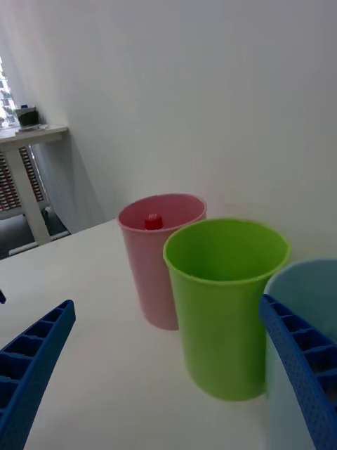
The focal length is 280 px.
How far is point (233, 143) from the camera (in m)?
0.548
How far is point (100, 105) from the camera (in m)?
1.027
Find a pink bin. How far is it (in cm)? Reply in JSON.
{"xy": [151, 277], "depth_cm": 48.4}
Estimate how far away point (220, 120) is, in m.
0.556
